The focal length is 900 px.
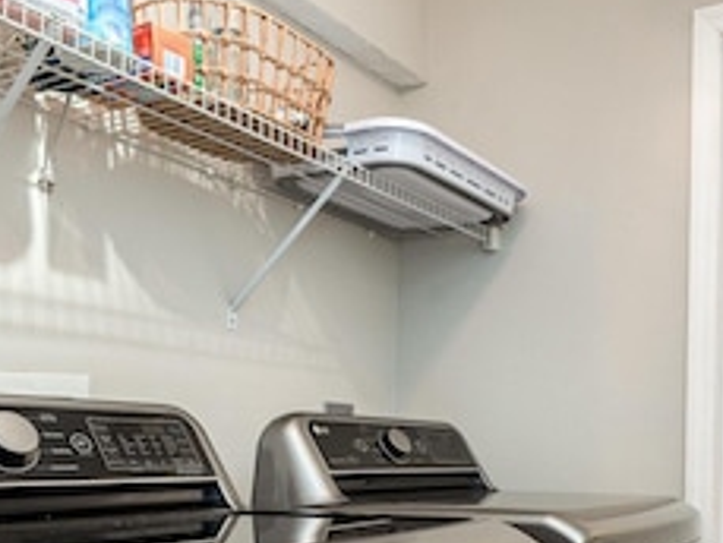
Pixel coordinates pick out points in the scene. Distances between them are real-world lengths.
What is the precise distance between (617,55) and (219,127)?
3.48 ft

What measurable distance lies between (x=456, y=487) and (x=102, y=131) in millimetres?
969

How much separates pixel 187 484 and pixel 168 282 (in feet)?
1.86

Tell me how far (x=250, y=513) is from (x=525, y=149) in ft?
4.45

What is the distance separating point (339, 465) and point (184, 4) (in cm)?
83

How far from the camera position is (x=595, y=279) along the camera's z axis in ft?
7.13

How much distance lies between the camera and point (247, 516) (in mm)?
1265

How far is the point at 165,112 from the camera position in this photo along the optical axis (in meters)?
1.64

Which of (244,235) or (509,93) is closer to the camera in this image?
(244,235)

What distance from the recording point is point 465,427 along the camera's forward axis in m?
2.29

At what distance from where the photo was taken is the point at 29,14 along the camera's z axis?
129cm

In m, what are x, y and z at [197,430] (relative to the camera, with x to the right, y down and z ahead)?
(-0.25, 0.25, 1.43)

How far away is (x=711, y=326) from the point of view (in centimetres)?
196

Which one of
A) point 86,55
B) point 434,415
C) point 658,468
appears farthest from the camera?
point 434,415

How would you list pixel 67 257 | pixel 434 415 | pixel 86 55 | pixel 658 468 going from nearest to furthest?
pixel 86 55 < pixel 67 257 < pixel 658 468 < pixel 434 415

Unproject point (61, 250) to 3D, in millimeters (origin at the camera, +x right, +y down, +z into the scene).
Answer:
(-487, -19, 1643)

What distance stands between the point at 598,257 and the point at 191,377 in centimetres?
100

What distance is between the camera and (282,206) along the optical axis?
213 centimetres

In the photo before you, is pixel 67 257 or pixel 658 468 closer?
pixel 67 257

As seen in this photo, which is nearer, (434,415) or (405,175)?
(405,175)

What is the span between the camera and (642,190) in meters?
2.14

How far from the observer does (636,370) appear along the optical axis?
6.77 feet

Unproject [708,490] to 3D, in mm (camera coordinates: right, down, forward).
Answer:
(783, 491, 1885)
